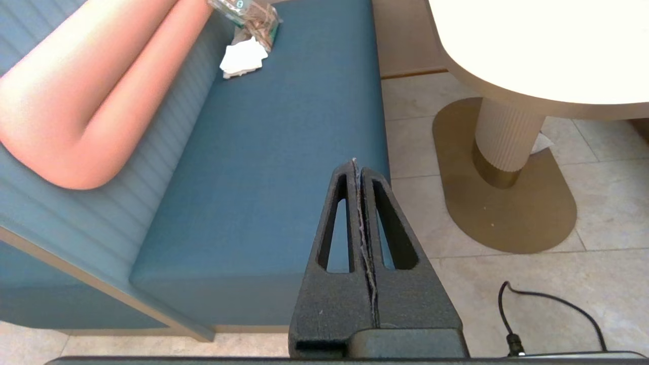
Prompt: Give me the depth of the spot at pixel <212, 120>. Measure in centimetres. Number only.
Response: 86.9

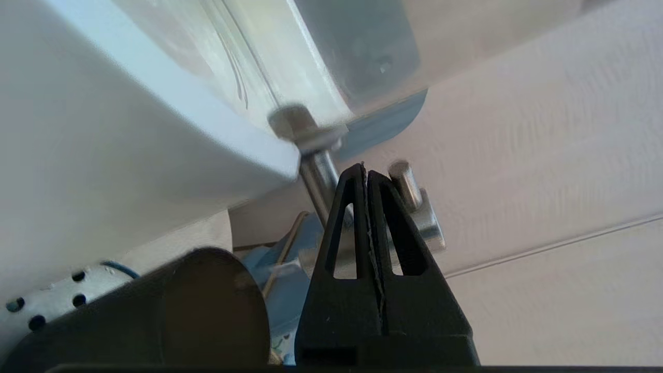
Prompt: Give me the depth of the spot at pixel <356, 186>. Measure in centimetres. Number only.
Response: 12.0

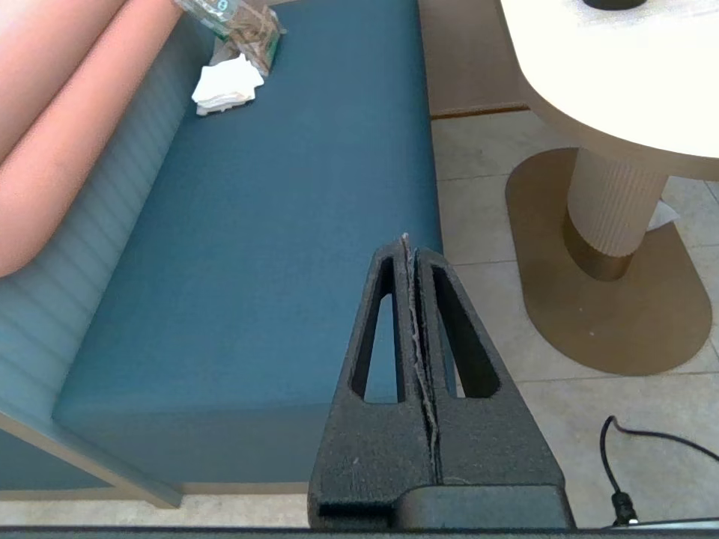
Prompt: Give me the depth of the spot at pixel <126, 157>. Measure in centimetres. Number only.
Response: 81.6

